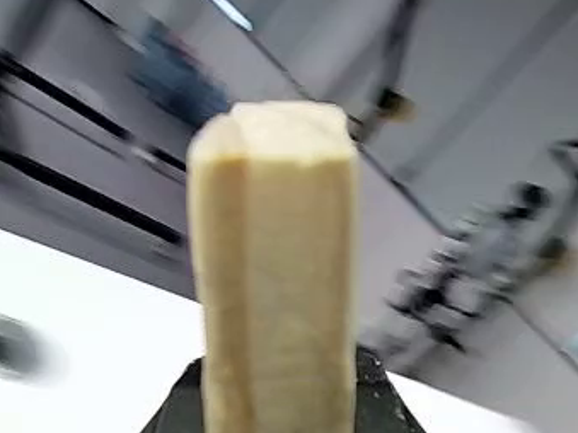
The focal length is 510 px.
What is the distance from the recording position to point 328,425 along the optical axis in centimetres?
5.1

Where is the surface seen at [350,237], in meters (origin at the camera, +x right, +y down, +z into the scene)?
(0.006, 0.002, 0.053)

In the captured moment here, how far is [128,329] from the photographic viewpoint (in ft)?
1.473

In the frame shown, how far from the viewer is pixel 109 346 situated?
1.359 feet

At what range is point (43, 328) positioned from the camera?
379 millimetres

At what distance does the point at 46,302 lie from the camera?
0.404 meters

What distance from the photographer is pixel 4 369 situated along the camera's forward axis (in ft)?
1.067

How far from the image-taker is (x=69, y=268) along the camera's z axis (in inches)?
18.21

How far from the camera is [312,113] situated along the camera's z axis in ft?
0.213

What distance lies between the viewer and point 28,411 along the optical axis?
0.310 metres
